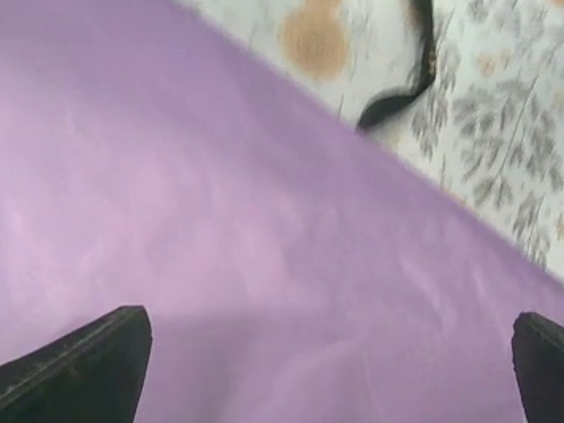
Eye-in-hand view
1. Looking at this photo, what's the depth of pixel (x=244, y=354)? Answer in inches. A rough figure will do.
9 inches
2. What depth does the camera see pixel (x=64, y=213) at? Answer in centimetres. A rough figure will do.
22 centimetres
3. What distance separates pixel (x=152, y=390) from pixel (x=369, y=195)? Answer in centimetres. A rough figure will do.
13 centimetres
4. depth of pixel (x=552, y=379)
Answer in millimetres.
117 millimetres
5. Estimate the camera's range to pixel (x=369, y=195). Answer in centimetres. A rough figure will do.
29 centimetres
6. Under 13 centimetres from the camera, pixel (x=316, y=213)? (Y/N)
N
